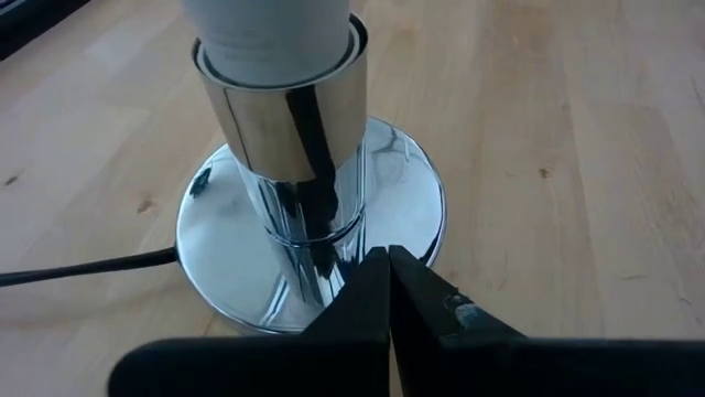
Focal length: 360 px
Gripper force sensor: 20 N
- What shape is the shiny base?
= The shiny base is a flat, round disc.
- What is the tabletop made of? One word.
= Wood
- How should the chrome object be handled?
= Gently, to avoid scratching it.
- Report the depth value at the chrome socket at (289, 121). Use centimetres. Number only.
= 8.0
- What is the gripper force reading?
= 20 N
